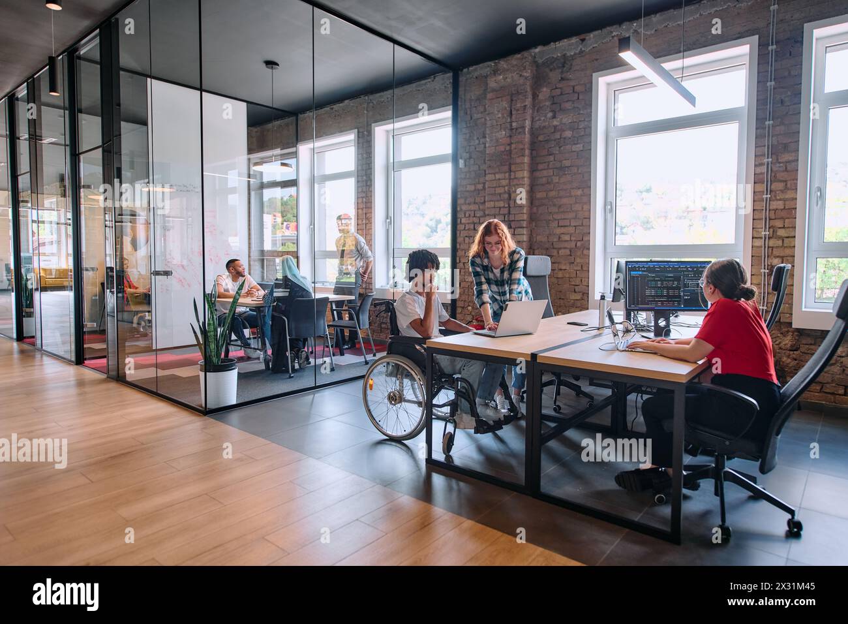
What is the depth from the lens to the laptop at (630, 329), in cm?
310.5
